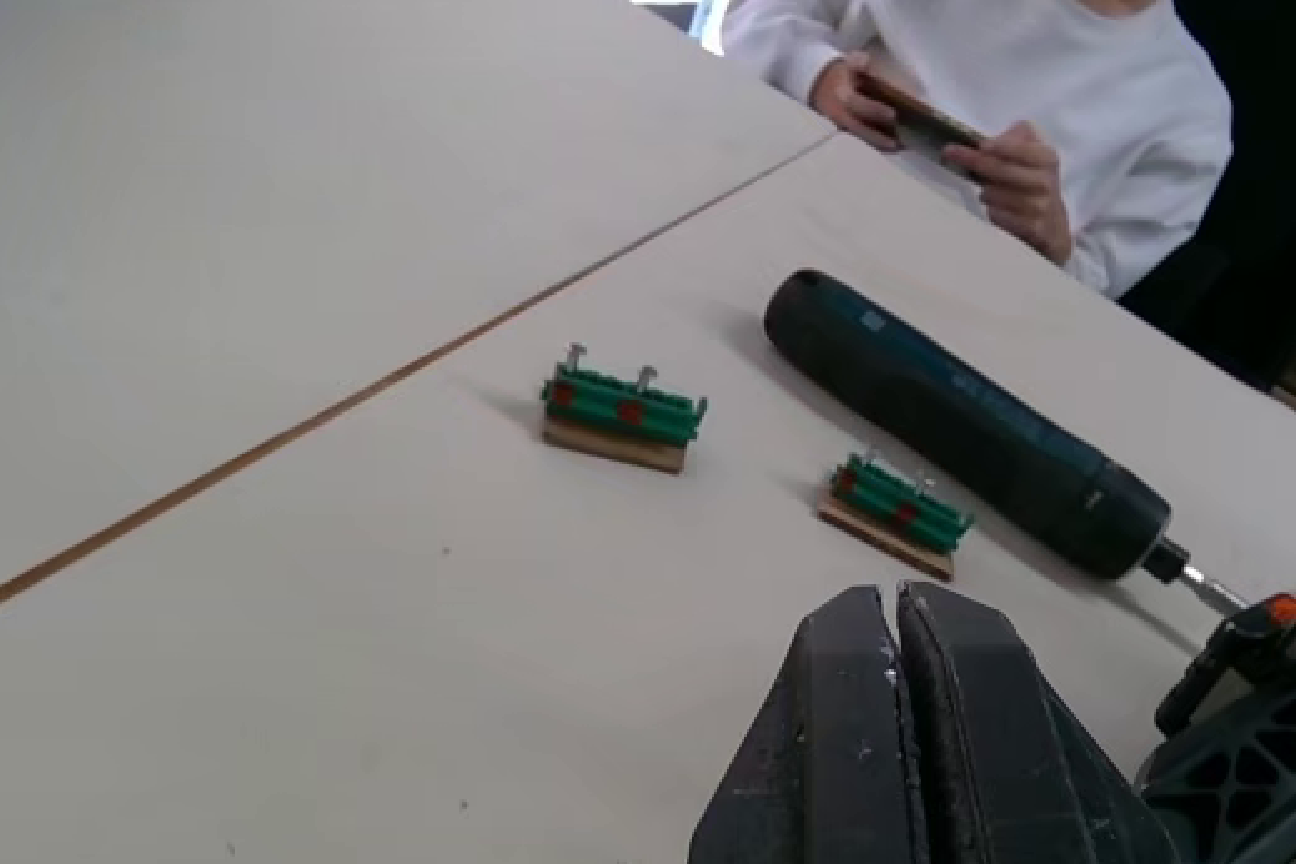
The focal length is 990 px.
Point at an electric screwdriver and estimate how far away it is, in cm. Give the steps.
Position in the image: (1082, 503)
Edges: (979, 495), (1034, 412)
Span in pixels = sqrt((1034 - 979)**2 + (495 - 412)**2) = 100 px
True span ~ 3.7 cm
Distance = focal length * true span / span in pixels = 990 * 3.7 / 100 = 36.6 cm
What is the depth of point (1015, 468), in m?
0.358
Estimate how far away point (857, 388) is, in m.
0.366
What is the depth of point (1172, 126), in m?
0.913
